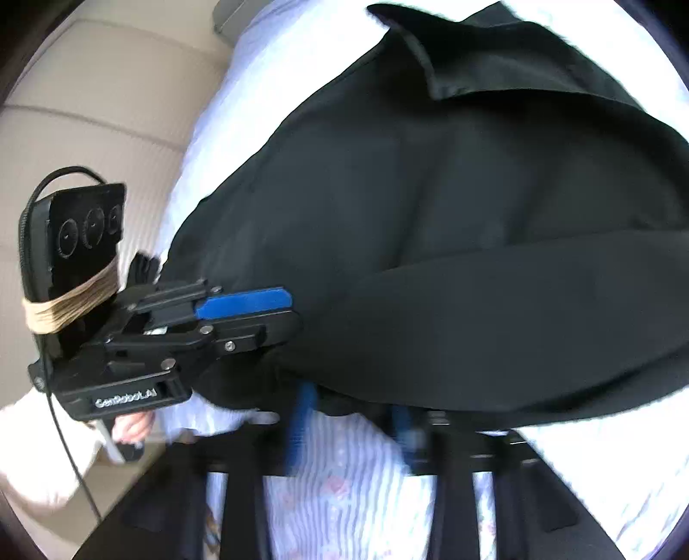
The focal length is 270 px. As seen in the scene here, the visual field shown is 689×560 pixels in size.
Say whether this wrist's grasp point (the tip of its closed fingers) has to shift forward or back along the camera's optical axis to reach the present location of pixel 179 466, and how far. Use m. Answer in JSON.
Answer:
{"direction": "back", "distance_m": 0.072}

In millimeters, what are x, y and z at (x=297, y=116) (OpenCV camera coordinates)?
(-44, -160, 199)

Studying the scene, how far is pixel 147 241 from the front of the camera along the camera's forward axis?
1166 millimetres

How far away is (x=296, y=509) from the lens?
0.154m

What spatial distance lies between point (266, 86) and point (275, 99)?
93 mm

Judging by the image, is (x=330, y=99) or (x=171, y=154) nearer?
(x=330, y=99)

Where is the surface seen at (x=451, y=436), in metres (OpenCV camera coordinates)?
(0.031, 0.042, 0.068)

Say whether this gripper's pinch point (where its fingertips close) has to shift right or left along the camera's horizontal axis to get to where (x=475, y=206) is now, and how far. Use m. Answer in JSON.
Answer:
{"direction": "right", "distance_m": 0.056}

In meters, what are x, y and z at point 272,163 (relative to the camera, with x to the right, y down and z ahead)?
(-0.064, -0.113, 0.203)

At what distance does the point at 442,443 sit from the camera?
6.7 centimetres

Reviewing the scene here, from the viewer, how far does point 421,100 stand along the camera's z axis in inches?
5.09

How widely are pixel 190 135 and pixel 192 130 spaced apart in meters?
0.042

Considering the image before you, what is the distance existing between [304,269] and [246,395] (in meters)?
0.108

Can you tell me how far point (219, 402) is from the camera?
205 mm

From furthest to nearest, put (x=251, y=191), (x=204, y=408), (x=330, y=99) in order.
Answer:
(x=204, y=408), (x=251, y=191), (x=330, y=99)

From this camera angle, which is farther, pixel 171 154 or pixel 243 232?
pixel 171 154

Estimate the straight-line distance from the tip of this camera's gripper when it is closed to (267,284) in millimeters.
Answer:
94

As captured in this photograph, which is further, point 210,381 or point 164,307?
point 210,381

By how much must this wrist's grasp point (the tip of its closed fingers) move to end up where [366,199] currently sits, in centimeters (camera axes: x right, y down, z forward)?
(1.0, -9.1, 1.6)

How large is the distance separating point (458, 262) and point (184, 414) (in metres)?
0.441

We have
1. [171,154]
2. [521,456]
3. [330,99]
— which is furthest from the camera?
[171,154]

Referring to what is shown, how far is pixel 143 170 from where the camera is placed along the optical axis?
107.6cm

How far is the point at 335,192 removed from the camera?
0.159 metres

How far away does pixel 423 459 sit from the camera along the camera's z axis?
0.069m

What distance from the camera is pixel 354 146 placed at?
15.8cm

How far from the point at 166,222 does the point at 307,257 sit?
2.335 feet

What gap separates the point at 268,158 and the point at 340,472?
0.809 feet
